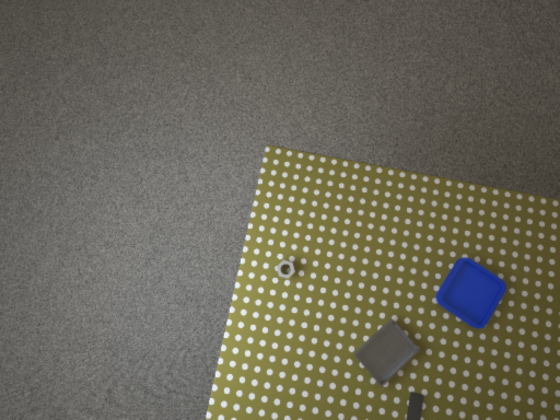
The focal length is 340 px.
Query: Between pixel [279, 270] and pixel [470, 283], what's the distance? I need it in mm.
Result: Roughly 372 millimetres.
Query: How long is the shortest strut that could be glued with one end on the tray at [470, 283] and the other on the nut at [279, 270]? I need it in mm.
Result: Roughly 277 millimetres.
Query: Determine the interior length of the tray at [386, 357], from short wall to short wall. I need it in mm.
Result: Roughly 92 millimetres.
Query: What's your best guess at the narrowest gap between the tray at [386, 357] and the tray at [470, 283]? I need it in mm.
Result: Roughly 88 millimetres.
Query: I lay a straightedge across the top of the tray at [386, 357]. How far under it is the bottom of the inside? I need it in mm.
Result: Roughly 10 millimetres.
